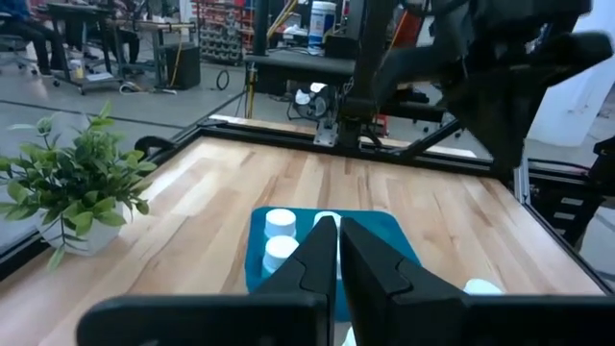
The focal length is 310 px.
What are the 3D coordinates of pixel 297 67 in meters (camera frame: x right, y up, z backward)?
(-0.044, 0.367, -1.055)

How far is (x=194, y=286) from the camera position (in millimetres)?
358

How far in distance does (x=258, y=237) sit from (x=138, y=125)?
3000 millimetres

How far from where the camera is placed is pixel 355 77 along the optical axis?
2.105 feet

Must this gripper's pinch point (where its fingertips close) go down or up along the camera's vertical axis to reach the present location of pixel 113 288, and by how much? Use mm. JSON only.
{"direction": "down", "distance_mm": 106}

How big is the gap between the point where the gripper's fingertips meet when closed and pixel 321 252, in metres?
0.034

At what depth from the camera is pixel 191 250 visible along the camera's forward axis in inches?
16.19

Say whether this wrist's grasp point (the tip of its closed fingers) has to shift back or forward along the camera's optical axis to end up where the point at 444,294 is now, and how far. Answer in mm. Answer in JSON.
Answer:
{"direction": "back", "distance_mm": 53}

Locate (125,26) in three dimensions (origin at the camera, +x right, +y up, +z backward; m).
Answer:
(-2.156, 1.745, -3.591)

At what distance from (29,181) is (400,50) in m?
0.402

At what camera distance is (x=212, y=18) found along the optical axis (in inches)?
175.36

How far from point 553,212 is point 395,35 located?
0.581 meters

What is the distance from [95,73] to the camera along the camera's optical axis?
12.038 feet

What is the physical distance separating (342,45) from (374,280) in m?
1.248

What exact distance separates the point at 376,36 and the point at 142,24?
12.788ft

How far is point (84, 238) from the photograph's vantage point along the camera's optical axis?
0.354m

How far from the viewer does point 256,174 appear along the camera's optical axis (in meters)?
0.621

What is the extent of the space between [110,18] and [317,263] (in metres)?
4.447

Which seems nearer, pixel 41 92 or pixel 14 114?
pixel 14 114

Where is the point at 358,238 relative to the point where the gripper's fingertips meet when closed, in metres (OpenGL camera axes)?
(0.003, 0.002, 0.024)

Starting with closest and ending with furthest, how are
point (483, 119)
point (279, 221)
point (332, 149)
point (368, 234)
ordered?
point (368, 234) < point (483, 119) < point (279, 221) < point (332, 149)

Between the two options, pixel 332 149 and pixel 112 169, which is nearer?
pixel 112 169

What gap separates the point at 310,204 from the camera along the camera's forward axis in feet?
1.782

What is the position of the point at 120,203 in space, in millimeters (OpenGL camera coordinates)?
(-224, -32, -365)

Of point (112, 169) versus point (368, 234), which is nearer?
point (368, 234)

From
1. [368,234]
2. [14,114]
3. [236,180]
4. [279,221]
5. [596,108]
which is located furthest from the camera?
[596,108]

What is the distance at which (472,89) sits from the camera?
24.5cm
